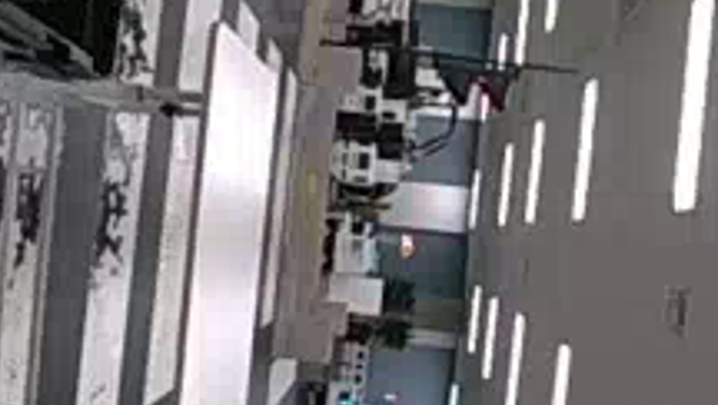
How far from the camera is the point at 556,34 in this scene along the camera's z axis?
28.647 feet

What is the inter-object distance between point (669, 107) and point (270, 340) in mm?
3882

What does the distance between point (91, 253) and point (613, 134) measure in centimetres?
460.8

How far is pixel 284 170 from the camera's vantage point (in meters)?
6.261

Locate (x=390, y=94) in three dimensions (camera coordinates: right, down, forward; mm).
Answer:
(437, -1536, 10370)

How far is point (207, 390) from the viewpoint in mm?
1367

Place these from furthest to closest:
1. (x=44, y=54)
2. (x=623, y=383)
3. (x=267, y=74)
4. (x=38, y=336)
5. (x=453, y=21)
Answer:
1. (x=453, y=21)
2. (x=623, y=383)
3. (x=38, y=336)
4. (x=267, y=74)
5. (x=44, y=54)

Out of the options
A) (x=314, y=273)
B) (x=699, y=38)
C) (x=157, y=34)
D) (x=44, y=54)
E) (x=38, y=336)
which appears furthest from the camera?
(x=314, y=273)

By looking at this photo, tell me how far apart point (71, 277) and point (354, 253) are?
293.95 inches

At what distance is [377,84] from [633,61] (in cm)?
433.4

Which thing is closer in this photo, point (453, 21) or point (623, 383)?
point (623, 383)

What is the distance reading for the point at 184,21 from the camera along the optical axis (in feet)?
10.804

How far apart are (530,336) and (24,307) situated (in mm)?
6945

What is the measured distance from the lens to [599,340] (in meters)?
5.629

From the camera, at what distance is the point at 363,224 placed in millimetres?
9766

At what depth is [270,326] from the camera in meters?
6.543

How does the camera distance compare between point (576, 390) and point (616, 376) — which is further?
point (576, 390)

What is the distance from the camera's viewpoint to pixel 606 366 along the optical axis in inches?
213.52

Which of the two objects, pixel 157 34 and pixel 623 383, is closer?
pixel 157 34

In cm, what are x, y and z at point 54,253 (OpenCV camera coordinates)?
(-98.1, 16.7, 226.8)

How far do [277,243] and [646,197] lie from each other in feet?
9.899

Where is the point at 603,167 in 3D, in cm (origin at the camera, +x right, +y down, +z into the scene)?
(202.7, -28.7, 612.9)

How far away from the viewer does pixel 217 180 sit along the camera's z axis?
4.258ft
